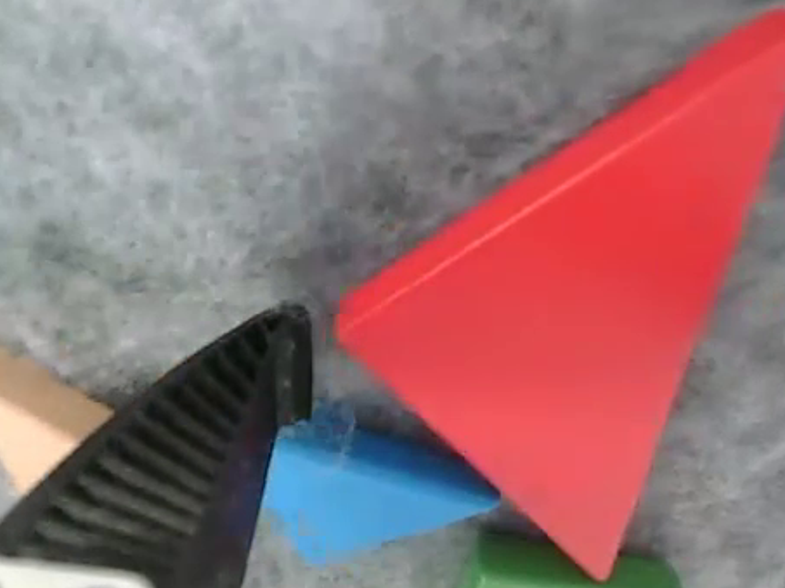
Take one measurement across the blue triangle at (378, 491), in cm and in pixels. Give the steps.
True size ≈ 1.9 cm
Endpoints: (358, 429), (393, 538)
Size in the image = √((393 - 358)² + (538 - 429)²) = 114 px
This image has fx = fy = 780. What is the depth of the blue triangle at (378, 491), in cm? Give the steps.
Depth = focal length · true size / size in the image = 780 · 1.9 / 114 = 13.0 cm
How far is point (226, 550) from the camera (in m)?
0.090
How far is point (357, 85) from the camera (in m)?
0.102
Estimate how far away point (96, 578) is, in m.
0.073
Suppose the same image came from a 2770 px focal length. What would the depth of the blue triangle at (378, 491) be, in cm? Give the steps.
Depth = focal length · true size / size in the image = 2770 · 1.9 / 114 = 46.2 cm
